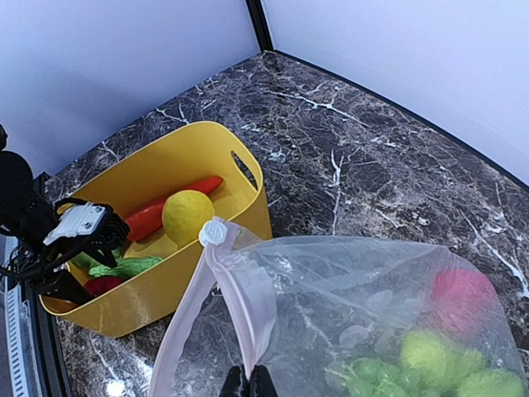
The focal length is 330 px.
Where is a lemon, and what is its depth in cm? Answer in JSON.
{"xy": [190, 208], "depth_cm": 42.6}
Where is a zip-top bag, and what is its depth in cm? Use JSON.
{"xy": [382, 342], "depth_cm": 26.7}
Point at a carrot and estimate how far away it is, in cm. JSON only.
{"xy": [143, 221], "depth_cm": 48.1}
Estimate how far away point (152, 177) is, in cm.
49.0
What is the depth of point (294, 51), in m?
0.791
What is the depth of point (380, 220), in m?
0.413
